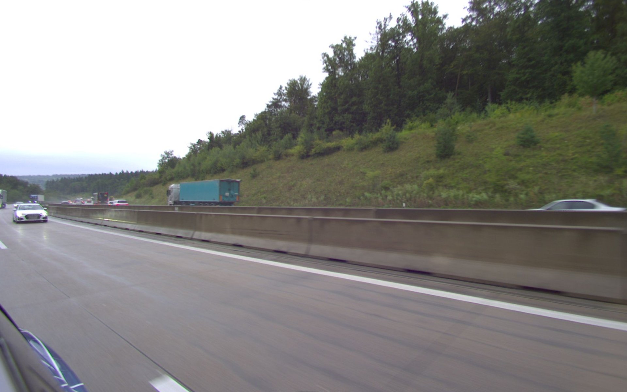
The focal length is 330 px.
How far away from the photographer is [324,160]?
5009 centimetres

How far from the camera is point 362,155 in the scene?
45053mm

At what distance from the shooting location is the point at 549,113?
1332 inches

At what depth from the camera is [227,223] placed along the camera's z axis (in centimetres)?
1110

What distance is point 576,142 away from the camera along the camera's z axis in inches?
1089

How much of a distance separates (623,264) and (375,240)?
12.9ft

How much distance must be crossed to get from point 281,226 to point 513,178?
25.5 meters

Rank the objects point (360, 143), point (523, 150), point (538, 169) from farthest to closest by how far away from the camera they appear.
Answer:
point (360, 143) → point (523, 150) → point (538, 169)

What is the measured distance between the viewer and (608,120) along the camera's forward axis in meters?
26.5

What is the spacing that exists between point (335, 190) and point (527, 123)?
69.7 ft

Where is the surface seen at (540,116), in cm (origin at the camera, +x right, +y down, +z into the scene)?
(2496, -823, 3503)

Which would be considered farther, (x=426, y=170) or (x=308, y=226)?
(x=426, y=170)

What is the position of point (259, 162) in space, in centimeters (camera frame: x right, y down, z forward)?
(-963, -623, 6427)

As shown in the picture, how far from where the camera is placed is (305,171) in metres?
49.7

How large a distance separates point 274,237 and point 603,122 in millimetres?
33423

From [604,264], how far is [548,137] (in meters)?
31.6

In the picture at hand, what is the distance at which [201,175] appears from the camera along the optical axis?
261 ft

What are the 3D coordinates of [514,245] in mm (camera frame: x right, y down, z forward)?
(3438, 826, 5439)

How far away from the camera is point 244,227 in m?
10.5

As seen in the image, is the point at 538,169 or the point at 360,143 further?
the point at 360,143

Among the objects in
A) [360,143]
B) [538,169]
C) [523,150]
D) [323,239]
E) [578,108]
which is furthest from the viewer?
[360,143]

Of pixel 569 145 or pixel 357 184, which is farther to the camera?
pixel 357 184

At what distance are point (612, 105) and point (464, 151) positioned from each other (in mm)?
14519
